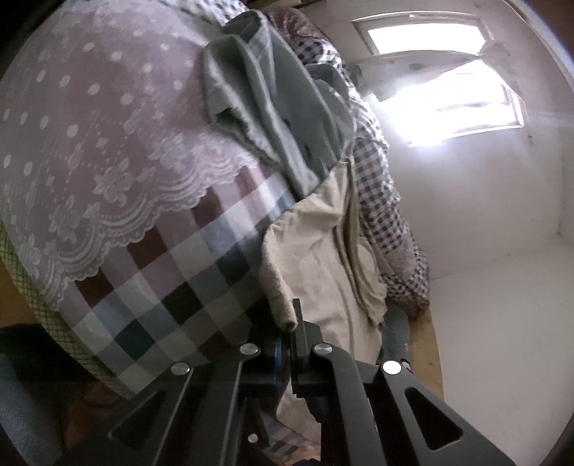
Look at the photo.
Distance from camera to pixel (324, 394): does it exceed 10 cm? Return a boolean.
false
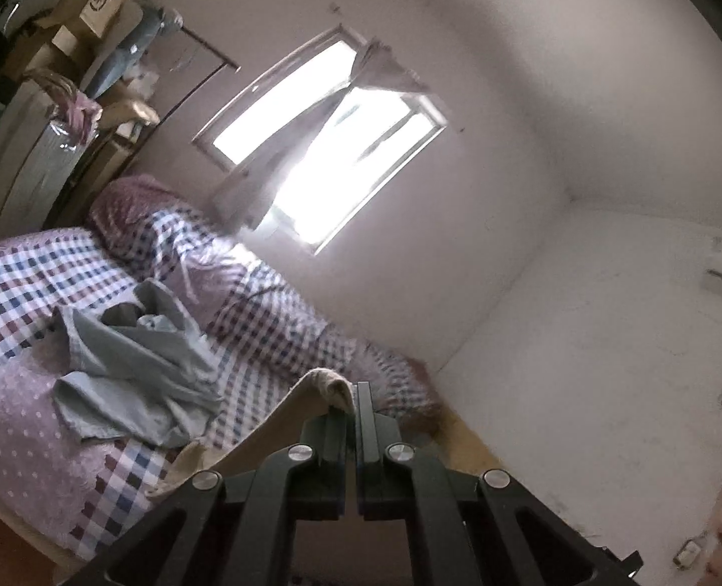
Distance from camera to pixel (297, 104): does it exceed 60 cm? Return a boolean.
true
